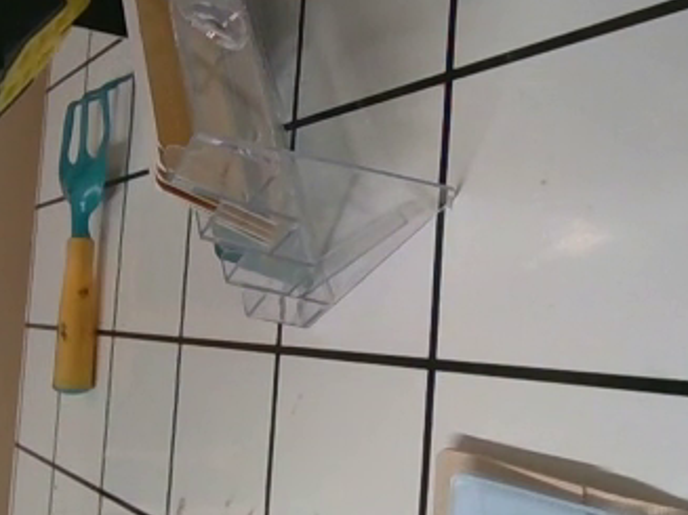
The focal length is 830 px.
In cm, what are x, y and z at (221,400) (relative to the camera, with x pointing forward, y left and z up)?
(39.9, 5.9, -7.0)

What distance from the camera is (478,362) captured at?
265 mm

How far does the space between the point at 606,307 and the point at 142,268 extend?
13.00 inches

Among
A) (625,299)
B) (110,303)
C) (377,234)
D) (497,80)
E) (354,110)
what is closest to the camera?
(625,299)

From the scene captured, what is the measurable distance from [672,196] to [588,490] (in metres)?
0.08

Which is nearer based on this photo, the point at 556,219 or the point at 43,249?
the point at 556,219

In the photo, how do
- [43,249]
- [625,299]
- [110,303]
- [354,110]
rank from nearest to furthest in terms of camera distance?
1. [625,299]
2. [354,110]
3. [110,303]
4. [43,249]

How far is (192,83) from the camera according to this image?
0.26 m

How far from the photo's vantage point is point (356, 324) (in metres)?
0.32

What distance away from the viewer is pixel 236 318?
0.40m

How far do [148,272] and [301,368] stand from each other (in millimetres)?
176

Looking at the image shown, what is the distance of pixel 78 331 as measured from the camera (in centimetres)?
53.3

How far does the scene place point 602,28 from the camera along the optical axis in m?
0.24

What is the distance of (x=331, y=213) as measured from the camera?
27.9cm

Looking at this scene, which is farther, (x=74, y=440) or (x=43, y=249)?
(x=43, y=249)

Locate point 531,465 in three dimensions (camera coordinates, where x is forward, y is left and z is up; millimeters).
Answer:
(243, -55, -61)

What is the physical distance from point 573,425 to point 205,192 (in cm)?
12.6

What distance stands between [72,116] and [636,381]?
484 millimetres

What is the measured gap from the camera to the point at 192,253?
17.42 inches

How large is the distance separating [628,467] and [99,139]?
1.441 ft

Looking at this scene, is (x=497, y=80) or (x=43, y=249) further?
(x=43, y=249)

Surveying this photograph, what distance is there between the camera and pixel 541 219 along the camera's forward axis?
9.90 inches

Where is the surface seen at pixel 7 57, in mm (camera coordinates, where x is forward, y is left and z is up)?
(262, 106, 63)
